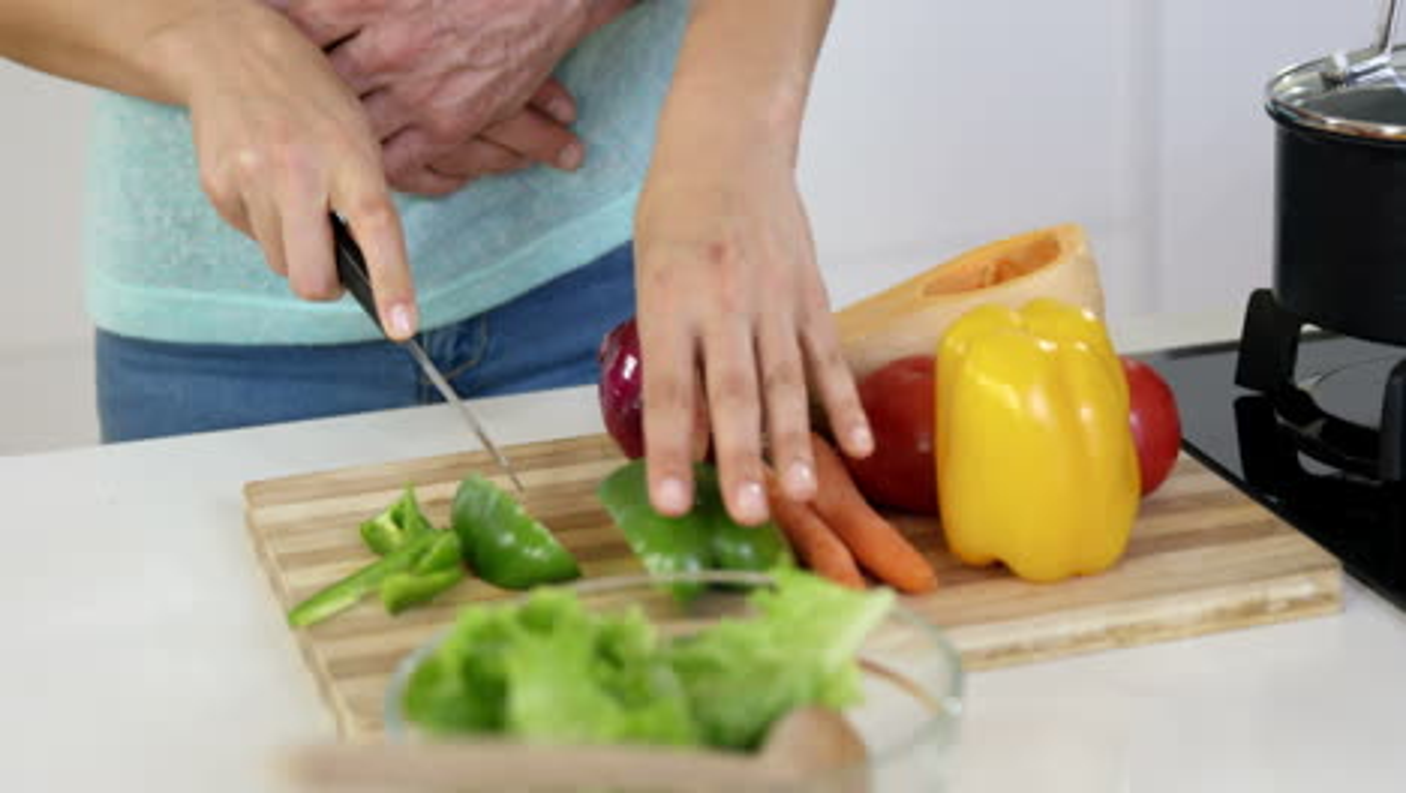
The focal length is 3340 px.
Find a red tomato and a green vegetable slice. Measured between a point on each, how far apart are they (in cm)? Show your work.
Red tomato: pixel (899, 437), depth: about 137.2 cm
Green vegetable slice: pixel (689, 530), depth: about 129.5 cm
Offset across the image: about 9.3 cm
Depth offset = 137.2 - 129.5 = 7.7 cm
Straight-line distance = sqrt(offset across the image^2 + depth offset^2) = sqrt(9.3^2 + 7.7^2) = 12.1 cm
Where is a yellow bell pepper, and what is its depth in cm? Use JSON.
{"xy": [1034, 443], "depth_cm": 130.5}
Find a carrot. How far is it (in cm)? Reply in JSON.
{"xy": [866, 527], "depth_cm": 132.2}
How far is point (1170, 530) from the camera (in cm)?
135.5
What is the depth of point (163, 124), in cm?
160.7
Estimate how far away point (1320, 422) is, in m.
1.465
